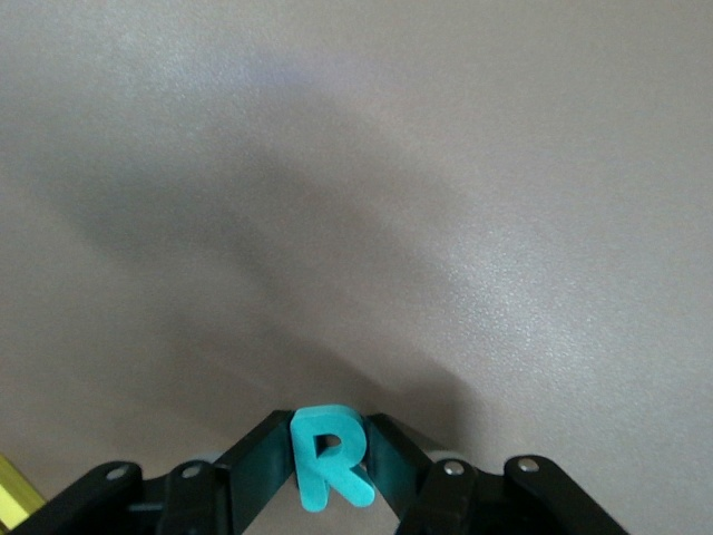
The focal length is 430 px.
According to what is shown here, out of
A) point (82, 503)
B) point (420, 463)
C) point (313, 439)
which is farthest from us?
point (313, 439)

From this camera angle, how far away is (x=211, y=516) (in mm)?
89

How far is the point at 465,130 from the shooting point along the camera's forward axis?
0.14 meters

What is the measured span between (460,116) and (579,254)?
60 mm

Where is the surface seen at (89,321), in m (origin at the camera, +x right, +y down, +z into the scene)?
(-0.093, 0.018, 0.148)

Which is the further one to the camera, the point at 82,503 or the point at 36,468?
the point at 36,468

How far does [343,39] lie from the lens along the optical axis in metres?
0.14

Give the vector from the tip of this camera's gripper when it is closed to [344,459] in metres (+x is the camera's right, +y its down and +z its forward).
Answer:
(0.006, 0.001, -0.027)

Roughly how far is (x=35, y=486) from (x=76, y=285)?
7.5cm

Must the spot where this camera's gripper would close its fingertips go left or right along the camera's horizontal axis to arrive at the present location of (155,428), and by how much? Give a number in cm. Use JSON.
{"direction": "left", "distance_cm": 6.1}

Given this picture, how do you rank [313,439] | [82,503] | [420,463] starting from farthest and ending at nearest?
[313,439]
[420,463]
[82,503]

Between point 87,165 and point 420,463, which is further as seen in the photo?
point 87,165

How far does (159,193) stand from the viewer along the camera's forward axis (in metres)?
0.14

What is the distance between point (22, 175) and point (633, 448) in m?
0.23

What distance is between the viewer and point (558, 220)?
0.460 ft

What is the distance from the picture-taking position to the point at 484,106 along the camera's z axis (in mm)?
138

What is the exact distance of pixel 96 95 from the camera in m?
0.14

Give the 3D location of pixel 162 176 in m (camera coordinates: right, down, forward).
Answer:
(-0.066, -0.031, 0.143)

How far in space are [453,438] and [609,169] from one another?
10.3 centimetres

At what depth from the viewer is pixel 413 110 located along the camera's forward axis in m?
0.14

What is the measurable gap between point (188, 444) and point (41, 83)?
0.13 meters

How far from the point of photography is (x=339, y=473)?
0.14 m

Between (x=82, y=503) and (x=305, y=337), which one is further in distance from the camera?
(x=305, y=337)

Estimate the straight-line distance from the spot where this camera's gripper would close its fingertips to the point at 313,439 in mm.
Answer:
28

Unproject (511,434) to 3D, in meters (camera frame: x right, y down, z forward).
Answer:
(0.052, 0.056, 0.146)
